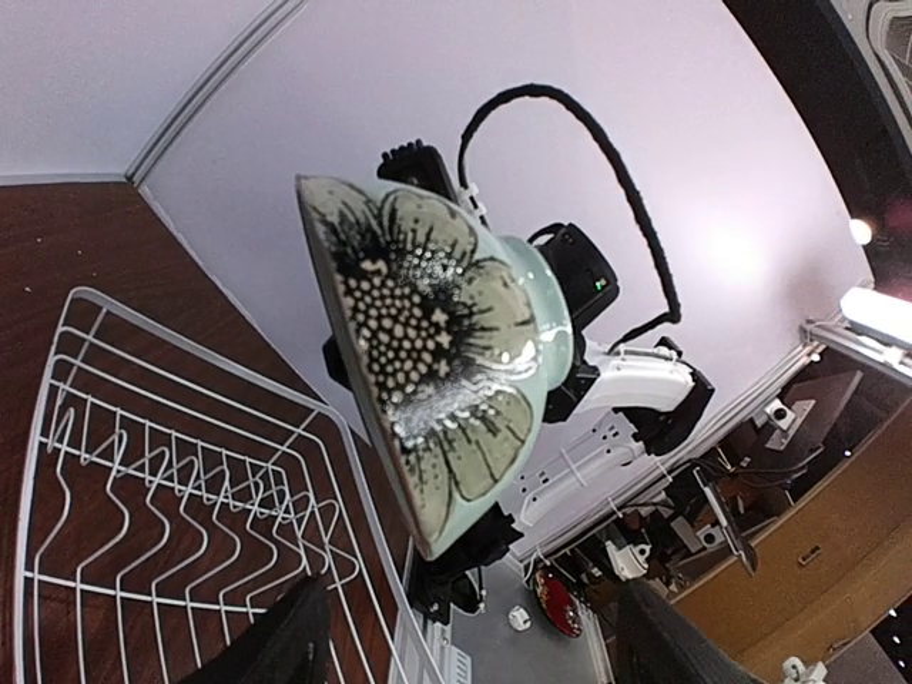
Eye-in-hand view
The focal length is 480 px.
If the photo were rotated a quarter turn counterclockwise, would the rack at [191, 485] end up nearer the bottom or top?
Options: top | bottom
bottom
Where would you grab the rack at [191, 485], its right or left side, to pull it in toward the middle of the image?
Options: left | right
right
